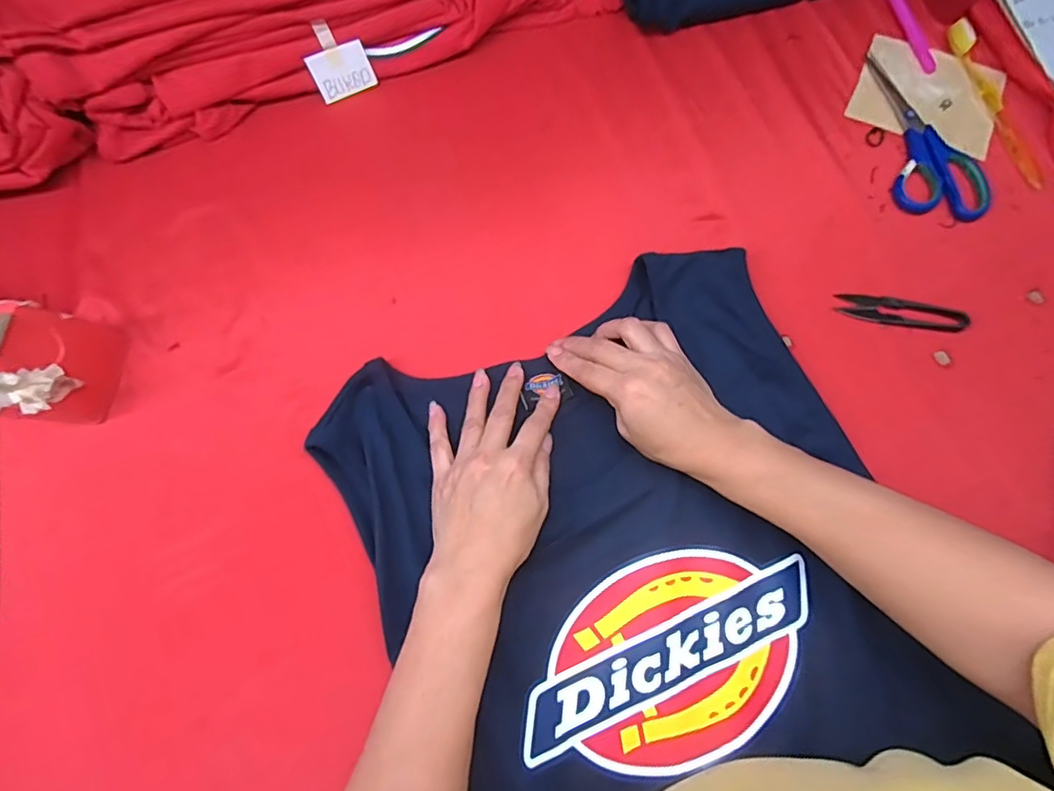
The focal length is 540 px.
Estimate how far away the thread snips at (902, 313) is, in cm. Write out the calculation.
Endpoints: (835, 306), (971, 323)
Physical size ≈ 11.2 cm
Size in pixels = √((971 − 835)² + (323 − 306)²) = 137 px
Distance from the camera = focal length × physical size / size in pixels = 540 × 11.2 / 137 = 44.1 cm
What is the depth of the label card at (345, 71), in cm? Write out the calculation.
Endpoints: (313, 81), (368, 58)
Physical size ≈ 5.6 cm
Size in pixels = √((368 − 313)² + (81 − 58)²) = 60 px
Distance from the camera = focal length × physical size / size in pixels = 540 × 5.6 / 60 = 50.4 cm
